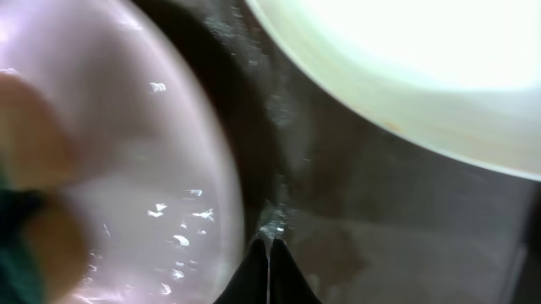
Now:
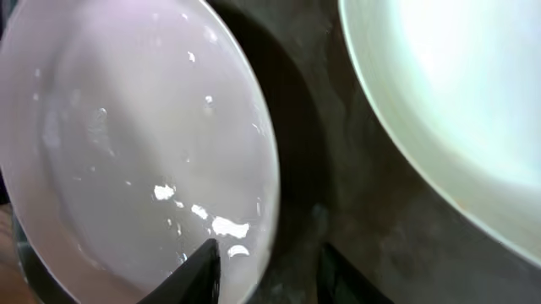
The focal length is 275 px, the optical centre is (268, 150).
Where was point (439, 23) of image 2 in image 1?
out of view
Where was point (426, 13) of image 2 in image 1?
out of view
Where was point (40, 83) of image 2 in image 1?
out of view
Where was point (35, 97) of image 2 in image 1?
out of view
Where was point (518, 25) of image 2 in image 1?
out of view
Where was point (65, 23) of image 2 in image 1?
out of view
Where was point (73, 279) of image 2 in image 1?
out of view
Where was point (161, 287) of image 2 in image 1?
on the gripper
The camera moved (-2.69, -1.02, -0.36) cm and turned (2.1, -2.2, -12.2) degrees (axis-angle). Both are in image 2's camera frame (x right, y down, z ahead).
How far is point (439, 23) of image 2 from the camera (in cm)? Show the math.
Same point in image 1: out of view, so can't triangulate
Estimated depth ≈ 8.6 cm
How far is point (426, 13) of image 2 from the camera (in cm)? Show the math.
Same point in image 1: out of view, so can't triangulate
Estimated depth ≈ 8.7 cm
